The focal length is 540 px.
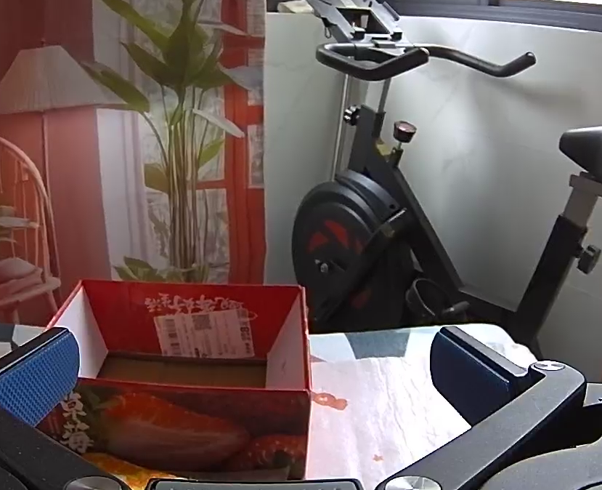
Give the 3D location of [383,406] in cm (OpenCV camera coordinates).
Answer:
(10.9, 21.1, 68.7)

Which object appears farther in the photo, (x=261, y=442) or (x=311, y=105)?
(x=311, y=105)

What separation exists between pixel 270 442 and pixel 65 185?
0.72 meters

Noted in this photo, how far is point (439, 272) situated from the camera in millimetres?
1230

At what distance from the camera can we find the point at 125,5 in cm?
94.6

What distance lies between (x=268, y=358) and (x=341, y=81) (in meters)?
1.19

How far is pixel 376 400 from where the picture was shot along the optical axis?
2.290 ft

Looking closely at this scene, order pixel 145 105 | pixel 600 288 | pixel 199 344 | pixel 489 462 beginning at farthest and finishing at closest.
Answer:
pixel 600 288 > pixel 145 105 > pixel 199 344 > pixel 489 462

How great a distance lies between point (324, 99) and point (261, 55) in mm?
563

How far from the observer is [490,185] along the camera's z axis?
138.2 centimetres

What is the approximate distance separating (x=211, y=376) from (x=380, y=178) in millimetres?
767

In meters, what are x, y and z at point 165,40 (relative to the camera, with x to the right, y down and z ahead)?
(-0.271, -0.413, 1.020)

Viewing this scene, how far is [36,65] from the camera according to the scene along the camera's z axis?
88.8 cm

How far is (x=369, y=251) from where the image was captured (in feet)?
4.43

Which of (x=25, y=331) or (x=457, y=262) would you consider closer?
(x=25, y=331)

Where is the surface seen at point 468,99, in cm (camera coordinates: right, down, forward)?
(45.7, -38.3, 138.4)

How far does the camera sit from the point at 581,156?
2.816 ft

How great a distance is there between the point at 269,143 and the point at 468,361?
1.56 m

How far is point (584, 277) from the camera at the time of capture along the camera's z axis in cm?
115.6

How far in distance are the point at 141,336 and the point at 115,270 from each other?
1.429 ft

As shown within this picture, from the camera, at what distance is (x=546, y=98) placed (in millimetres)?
1179

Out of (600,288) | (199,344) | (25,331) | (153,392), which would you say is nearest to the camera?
(153,392)

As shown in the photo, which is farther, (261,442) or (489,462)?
(261,442)
